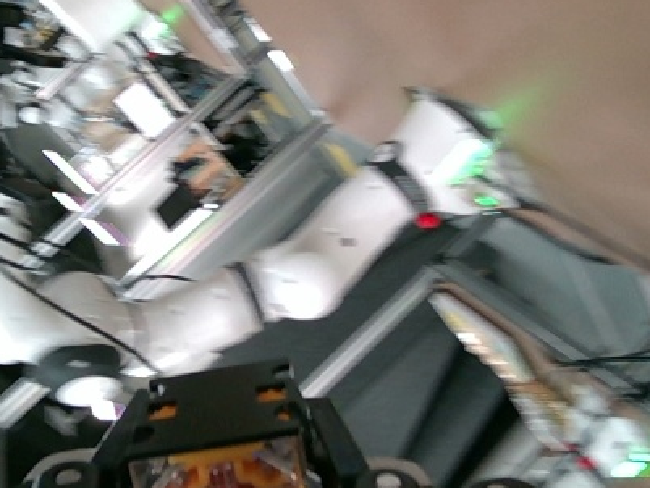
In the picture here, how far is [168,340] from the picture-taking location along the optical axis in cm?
83.5

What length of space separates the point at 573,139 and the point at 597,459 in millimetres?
1084

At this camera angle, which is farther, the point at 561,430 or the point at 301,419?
the point at 561,430

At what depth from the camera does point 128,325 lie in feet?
2.637

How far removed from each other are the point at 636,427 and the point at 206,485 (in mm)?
1577

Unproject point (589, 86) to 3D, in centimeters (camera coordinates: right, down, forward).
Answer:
(26.6, -16.0, 63.9)

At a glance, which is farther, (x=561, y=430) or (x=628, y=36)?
(x=561, y=430)

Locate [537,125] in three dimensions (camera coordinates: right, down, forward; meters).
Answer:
(0.261, -0.147, 0.780)

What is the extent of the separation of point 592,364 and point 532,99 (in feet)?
3.100

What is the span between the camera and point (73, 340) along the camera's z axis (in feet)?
2.404

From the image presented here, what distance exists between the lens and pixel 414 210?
0.958m

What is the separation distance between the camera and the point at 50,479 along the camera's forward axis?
11.7cm

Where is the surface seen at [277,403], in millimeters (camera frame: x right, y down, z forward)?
(-10, 34, 137)

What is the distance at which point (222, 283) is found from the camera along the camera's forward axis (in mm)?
908

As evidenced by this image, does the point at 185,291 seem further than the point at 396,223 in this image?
No

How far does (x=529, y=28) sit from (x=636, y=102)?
12.6 cm

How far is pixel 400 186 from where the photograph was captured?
3.079ft

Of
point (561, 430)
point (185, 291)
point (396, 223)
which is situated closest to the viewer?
point (185, 291)

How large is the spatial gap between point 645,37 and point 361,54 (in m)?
0.598

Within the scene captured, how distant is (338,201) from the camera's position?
3.132 feet

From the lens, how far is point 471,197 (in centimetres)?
96.9

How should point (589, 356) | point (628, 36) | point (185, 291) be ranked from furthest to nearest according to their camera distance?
point (589, 356)
point (185, 291)
point (628, 36)

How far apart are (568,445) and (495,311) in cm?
37.7
